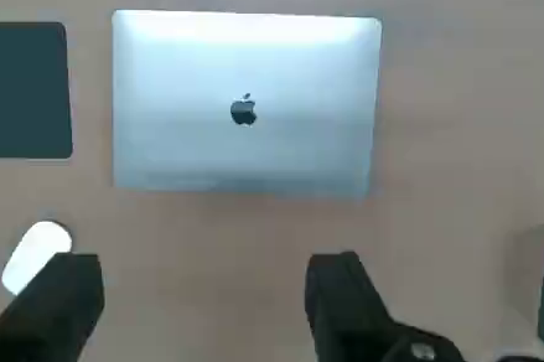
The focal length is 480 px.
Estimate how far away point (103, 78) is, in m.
0.566
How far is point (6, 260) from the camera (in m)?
0.604
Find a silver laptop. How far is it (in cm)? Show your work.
Position in the image: (231, 101)
Edges: (113, 98), (374, 107)
Apparent span = √((374 - 113)² + (107 - 98)²) = 261 px
True span ≈ 30.3 cm
Depth = focal length · true span / apparent span = 480 · 30.3 / 261 = 55.7 cm
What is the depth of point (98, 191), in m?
0.587
